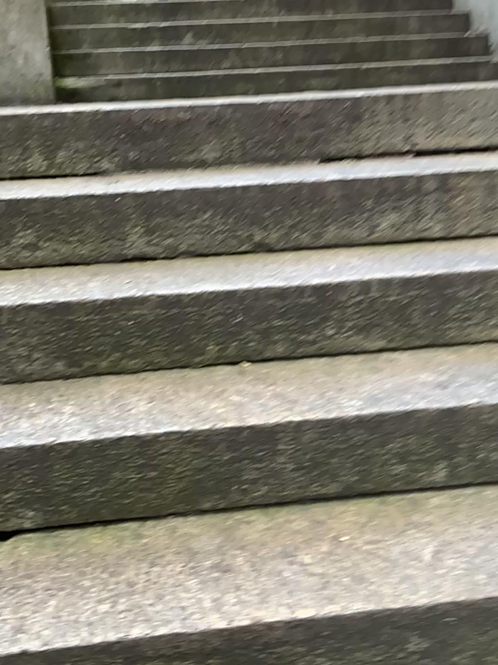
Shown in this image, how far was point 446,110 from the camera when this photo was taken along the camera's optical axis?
233 centimetres

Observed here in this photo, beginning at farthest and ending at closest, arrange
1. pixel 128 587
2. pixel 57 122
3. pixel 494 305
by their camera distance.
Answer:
pixel 57 122 > pixel 494 305 > pixel 128 587

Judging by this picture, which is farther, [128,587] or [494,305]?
[494,305]

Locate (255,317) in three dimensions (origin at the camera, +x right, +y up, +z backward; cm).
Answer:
(1, 3, -174)

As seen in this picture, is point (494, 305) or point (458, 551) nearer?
point (458, 551)

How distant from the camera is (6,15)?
11.4 feet

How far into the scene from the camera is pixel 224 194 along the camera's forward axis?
6.51ft

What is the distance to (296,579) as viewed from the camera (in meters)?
1.29

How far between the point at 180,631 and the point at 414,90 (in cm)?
167

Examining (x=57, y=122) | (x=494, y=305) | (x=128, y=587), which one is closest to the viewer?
(x=128, y=587)

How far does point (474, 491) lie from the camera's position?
1.53 metres

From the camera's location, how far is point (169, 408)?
152 centimetres

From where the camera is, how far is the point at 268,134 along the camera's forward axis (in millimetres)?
2272

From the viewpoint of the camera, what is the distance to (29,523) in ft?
4.77

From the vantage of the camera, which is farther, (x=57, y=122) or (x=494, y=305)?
(x=57, y=122)

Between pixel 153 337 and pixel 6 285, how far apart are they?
33cm

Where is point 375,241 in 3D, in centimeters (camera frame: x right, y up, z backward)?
(30, 21, -201)

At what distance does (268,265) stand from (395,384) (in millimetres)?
405

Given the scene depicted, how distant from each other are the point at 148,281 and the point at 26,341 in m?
0.28

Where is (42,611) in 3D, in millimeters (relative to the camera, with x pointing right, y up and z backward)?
(-302, -406, -1225)

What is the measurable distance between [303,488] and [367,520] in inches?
5.0

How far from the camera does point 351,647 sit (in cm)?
125

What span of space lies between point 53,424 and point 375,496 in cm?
59
